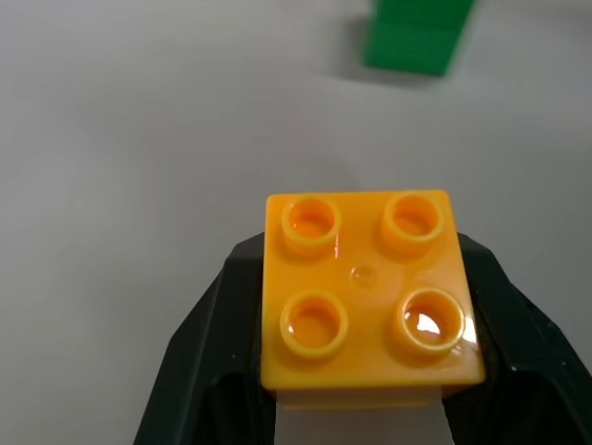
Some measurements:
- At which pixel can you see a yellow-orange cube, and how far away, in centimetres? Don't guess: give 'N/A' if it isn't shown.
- (364,294), 6.7 centimeters
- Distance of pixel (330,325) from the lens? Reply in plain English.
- The range from the camera to pixel (330,325) is 6.5 centimeters.
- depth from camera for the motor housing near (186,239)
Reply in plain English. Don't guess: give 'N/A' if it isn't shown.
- N/A
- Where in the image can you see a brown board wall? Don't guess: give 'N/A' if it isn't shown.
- N/A
